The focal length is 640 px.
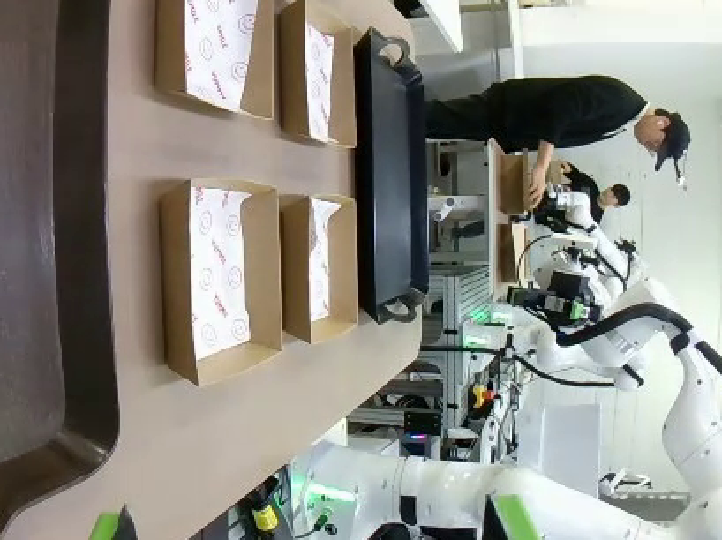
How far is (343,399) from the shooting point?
0.769 meters

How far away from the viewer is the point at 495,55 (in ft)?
11.436

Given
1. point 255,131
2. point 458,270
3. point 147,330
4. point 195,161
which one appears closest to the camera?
point 147,330

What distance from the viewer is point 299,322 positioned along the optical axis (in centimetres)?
60.0

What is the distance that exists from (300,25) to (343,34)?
0.167 meters

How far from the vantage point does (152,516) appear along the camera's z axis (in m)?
0.410

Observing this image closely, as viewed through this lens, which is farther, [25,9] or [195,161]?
[195,161]

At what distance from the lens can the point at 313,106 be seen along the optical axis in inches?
25.79

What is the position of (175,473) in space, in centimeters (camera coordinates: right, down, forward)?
(-13.6, 14.9, 43.8)

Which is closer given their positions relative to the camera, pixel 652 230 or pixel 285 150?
pixel 285 150

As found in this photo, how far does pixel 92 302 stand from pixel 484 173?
7.874ft

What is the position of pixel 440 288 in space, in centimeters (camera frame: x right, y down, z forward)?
(29.9, 6.8, 238.9)

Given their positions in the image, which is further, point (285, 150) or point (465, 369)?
point (465, 369)

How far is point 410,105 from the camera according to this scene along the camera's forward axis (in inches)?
40.22

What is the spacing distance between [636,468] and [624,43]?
8.171 feet

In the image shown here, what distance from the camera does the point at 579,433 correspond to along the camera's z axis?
2545 millimetres

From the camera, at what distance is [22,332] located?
0.305 m

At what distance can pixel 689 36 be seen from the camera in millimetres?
3132

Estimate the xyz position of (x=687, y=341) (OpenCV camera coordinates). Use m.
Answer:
(0.507, 0.105, 0.899)

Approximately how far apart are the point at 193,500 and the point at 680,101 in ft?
13.540

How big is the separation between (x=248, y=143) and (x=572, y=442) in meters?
2.376

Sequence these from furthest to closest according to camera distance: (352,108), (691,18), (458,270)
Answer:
(691,18) > (458,270) > (352,108)

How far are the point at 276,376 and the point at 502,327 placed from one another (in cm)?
217.8
